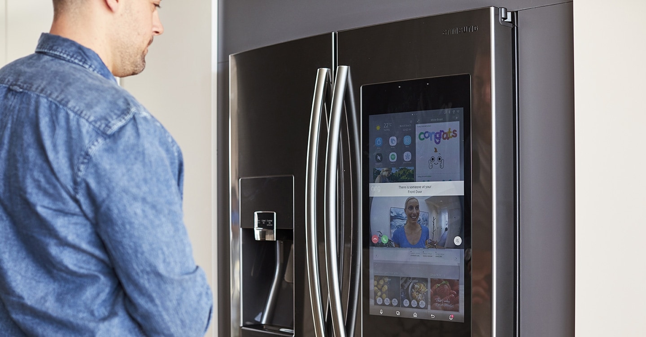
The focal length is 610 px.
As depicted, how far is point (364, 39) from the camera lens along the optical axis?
1609 millimetres

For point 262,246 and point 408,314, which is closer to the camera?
point 408,314

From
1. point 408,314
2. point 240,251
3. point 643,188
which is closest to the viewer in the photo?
point 643,188

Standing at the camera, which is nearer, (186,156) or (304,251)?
(304,251)

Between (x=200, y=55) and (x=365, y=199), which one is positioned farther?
(x=200, y=55)

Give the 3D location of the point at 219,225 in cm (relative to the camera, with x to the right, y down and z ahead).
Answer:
(-35, 19, 208)

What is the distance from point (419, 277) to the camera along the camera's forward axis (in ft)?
4.85

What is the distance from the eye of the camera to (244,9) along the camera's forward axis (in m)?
2.06

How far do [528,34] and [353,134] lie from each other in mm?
492

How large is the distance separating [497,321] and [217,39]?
1.32 metres

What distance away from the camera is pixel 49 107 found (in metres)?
0.80

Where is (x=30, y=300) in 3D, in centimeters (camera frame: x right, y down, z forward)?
(-38, 17, 80)

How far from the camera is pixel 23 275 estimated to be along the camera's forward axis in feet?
2.66

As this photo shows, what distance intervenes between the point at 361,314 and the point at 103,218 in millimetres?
938

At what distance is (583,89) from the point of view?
4.42 ft

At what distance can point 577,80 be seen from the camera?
53.4 inches

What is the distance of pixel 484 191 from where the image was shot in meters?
1.39

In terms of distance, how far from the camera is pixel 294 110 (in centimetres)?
175

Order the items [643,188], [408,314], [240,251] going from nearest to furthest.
1. [643,188]
2. [408,314]
3. [240,251]

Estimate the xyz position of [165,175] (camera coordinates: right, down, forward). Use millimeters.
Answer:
(-206, 9, 804)

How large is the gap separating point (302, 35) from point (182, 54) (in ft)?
1.66

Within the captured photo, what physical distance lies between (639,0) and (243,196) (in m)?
1.18

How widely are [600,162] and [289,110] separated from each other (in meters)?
0.84
